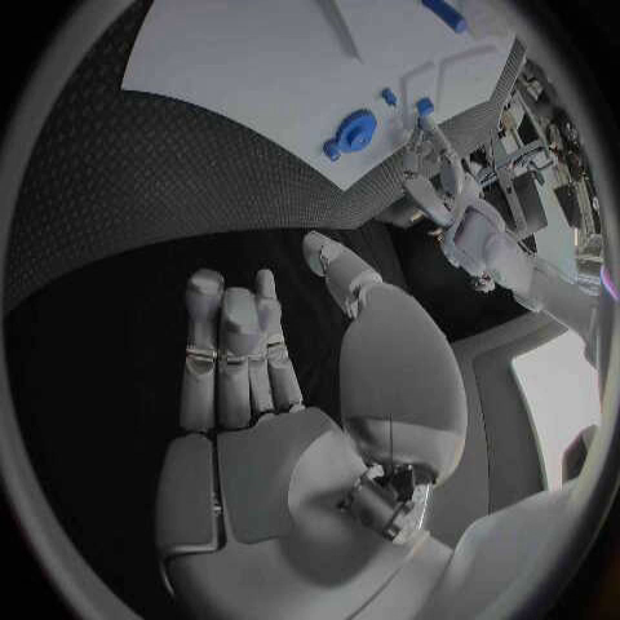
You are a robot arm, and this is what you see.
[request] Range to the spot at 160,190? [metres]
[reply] 0.129 metres
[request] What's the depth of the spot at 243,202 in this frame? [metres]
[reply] 0.235 metres
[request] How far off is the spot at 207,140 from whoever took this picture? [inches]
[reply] 4.7 inches
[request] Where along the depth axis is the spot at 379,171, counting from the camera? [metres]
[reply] 0.339 metres
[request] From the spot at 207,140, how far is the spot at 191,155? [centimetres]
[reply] 2.0 centimetres
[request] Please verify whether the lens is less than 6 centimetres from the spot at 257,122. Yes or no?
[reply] no
